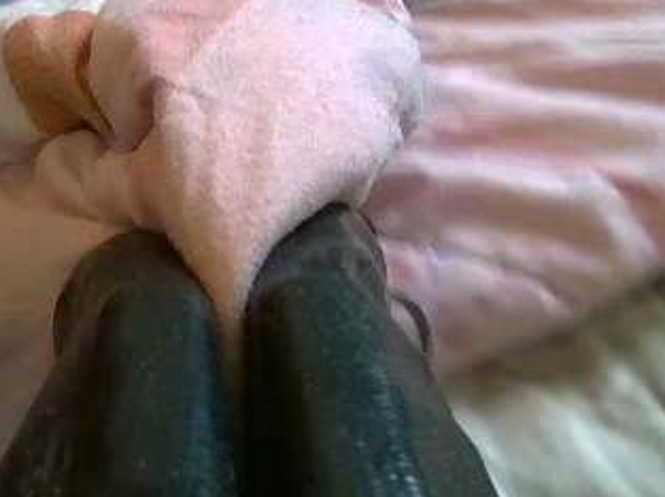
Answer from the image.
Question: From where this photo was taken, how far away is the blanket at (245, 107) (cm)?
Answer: 8.3 centimeters

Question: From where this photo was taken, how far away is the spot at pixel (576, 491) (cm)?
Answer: 31.3 centimeters

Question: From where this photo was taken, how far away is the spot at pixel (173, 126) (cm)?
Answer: 8.0 centimeters

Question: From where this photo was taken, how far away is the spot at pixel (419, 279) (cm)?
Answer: 32.2 centimeters

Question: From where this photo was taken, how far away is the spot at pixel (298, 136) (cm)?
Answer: 8.1 centimeters

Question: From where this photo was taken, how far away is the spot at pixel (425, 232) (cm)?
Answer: 33.5 centimeters

